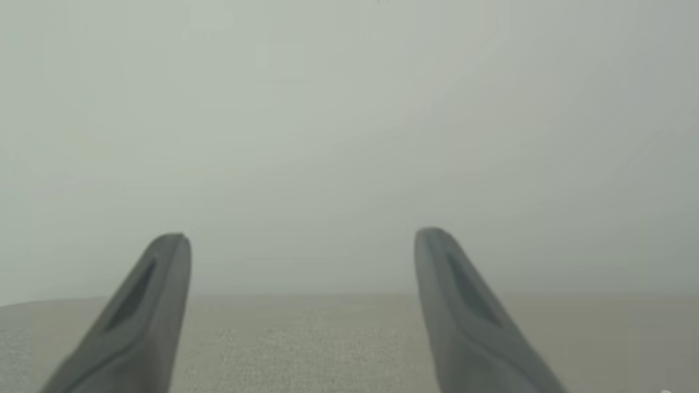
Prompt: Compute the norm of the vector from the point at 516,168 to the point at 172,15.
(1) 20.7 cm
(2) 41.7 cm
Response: (2) 41.7 cm

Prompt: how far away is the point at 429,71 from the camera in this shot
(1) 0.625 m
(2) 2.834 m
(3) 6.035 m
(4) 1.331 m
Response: (1) 0.625 m

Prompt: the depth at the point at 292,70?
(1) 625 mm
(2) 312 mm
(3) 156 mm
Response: (1) 625 mm

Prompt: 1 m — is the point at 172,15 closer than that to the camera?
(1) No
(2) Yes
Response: (2) Yes

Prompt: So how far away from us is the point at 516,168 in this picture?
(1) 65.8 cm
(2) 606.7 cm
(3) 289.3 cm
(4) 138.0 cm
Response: (1) 65.8 cm

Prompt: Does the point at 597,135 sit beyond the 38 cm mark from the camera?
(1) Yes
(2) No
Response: (1) Yes

